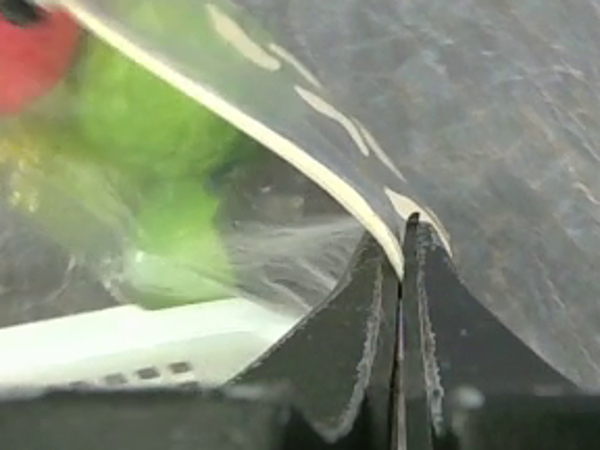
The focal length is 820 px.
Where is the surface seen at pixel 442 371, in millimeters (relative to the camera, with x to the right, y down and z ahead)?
(15, 15, 83)

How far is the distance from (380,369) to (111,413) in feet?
0.173

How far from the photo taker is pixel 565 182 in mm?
391

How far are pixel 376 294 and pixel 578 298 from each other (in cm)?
28.5

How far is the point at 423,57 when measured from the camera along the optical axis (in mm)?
427

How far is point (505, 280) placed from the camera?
1.227 feet

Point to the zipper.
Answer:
(244, 121)

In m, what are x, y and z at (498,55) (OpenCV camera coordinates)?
(0.107, -0.091, 0.424)

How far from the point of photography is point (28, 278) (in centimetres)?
39.4

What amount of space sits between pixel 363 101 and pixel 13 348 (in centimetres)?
21.7

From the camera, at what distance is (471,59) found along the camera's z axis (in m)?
0.424

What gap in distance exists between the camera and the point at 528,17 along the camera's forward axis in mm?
432

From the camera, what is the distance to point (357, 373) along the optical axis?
0.275 feet

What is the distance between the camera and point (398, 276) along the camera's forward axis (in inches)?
4.65
